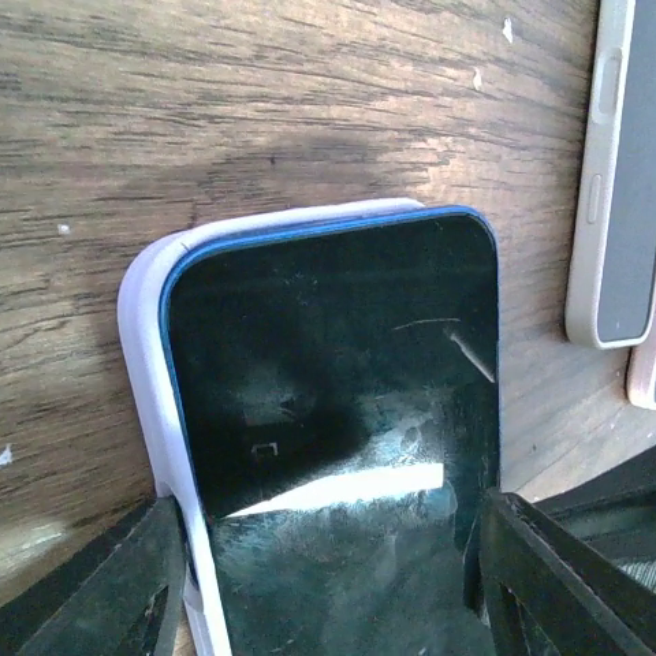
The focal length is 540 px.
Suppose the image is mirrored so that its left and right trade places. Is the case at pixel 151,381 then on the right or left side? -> right
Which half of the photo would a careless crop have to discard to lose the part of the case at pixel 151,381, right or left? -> left
